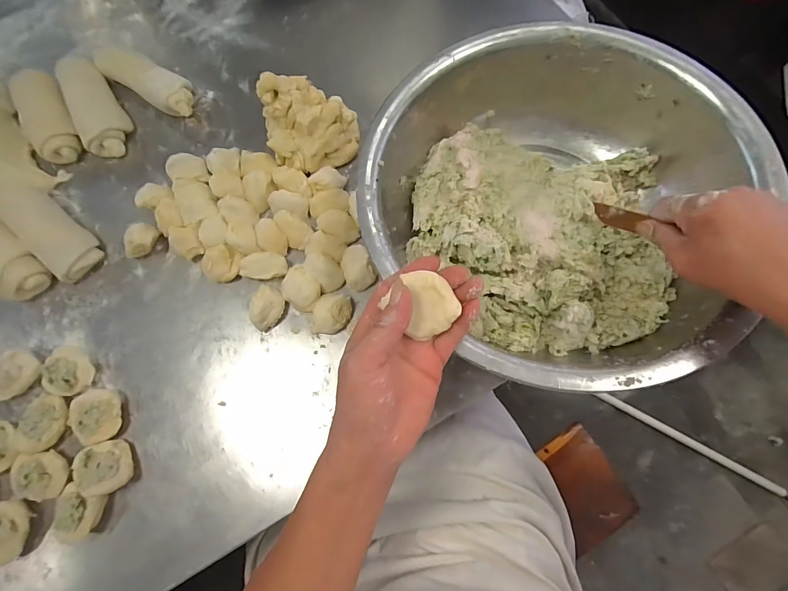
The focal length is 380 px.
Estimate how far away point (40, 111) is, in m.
0.503
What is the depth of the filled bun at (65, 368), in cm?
44.8
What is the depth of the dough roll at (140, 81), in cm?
52.8
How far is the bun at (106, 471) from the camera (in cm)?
40.5
